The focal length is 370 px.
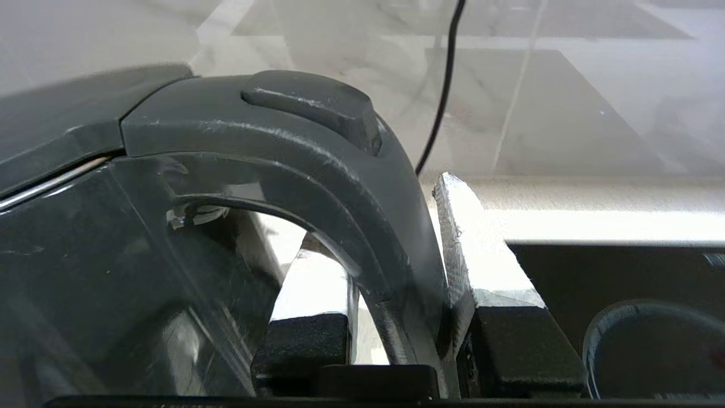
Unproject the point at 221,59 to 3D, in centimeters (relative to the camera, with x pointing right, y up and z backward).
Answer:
(-13.7, 14.1, -34.6)

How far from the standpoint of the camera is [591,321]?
0.370 m

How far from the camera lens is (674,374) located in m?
0.331

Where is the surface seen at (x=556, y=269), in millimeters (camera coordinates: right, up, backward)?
(217, -69, -418)

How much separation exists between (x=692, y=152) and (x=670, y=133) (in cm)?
4.5

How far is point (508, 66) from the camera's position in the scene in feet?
1.155

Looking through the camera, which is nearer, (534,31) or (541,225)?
(534,31)

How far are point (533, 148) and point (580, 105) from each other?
2.42 inches

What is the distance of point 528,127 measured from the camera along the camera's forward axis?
39.5 cm

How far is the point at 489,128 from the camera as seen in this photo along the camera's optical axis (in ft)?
1.298

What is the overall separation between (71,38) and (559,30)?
44.5cm

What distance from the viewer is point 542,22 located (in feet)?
1.069

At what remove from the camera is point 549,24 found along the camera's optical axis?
326 millimetres

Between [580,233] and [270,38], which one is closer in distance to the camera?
[270,38]

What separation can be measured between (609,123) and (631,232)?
0.156m

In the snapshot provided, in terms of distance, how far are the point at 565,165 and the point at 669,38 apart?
0.148 metres

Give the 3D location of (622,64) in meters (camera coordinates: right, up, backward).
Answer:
(0.246, 0.138, -0.350)

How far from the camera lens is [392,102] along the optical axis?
377 mm

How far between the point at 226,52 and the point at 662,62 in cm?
41.4

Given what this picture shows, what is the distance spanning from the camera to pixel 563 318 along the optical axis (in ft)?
1.217
